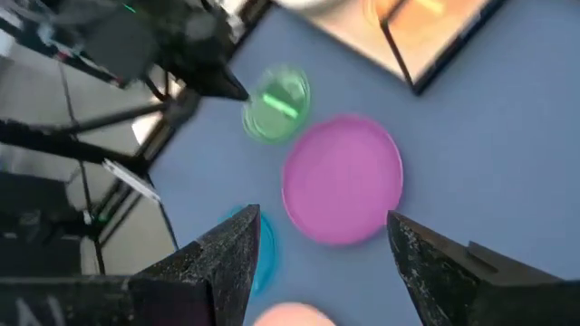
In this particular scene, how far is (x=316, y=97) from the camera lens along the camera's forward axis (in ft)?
1.72

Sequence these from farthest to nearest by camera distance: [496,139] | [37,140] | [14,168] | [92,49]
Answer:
[14,168] > [37,140] > [496,139] > [92,49]

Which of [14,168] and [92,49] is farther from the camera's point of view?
[14,168]

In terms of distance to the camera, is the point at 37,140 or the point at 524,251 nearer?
the point at 524,251

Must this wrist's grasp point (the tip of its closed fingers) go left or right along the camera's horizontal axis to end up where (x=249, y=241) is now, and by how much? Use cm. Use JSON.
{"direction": "left", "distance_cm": 2.3}

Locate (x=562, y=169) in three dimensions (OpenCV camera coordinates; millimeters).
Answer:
(298, 5, 319)

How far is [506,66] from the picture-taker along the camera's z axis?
0.37m

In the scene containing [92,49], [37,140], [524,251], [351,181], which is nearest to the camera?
[92,49]

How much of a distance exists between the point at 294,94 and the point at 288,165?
144mm

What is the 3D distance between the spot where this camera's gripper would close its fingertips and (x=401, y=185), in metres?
0.31

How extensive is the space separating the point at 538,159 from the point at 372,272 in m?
0.24

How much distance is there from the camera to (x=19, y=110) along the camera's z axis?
4285 millimetres

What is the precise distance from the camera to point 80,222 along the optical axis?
2.489 feet

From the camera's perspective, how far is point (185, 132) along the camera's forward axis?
2.338 feet

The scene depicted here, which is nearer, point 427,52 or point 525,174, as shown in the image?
point 525,174

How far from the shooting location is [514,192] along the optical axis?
33.7cm

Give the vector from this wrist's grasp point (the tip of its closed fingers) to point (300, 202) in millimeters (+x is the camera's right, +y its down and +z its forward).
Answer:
(5, 43, 369)

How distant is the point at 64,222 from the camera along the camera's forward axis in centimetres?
72.7

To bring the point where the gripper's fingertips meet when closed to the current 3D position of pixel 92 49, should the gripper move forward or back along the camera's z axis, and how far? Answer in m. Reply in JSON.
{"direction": "forward", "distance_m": 0.158}

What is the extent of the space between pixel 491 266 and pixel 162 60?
382mm

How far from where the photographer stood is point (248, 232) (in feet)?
0.28

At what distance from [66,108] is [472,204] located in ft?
13.73

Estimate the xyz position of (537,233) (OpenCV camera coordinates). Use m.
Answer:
(0.269, 0.074, 0.316)

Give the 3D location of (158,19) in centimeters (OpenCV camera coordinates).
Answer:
(-14.4, -15.8, 31.7)

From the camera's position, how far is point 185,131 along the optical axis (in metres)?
0.71

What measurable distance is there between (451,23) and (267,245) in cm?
42.7

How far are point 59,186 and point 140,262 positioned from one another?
5.292 ft
